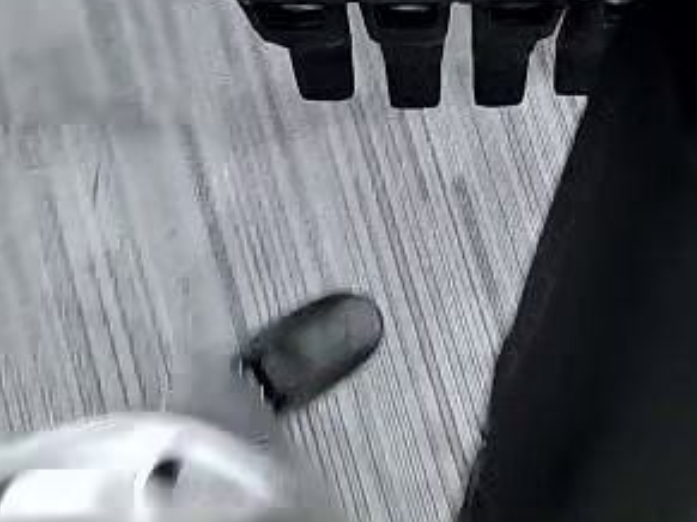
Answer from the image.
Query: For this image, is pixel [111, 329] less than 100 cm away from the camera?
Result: Yes
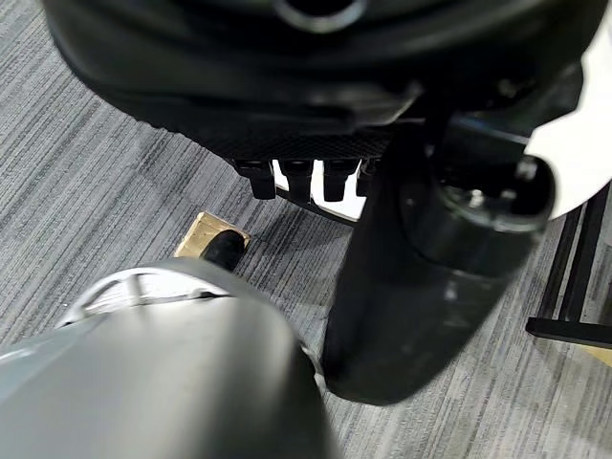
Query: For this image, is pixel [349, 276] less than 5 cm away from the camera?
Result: No
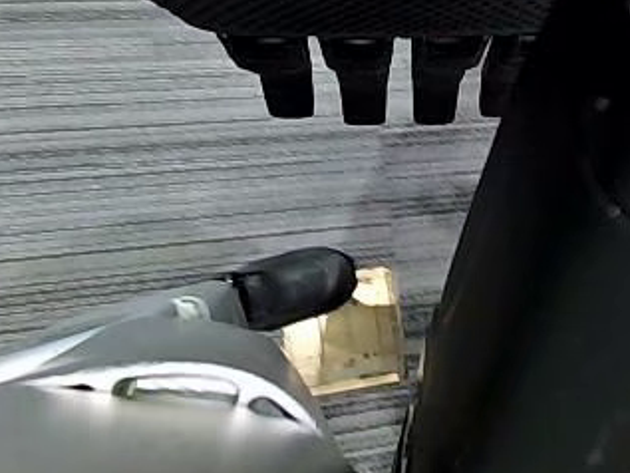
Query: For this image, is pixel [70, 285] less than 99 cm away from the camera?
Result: Yes
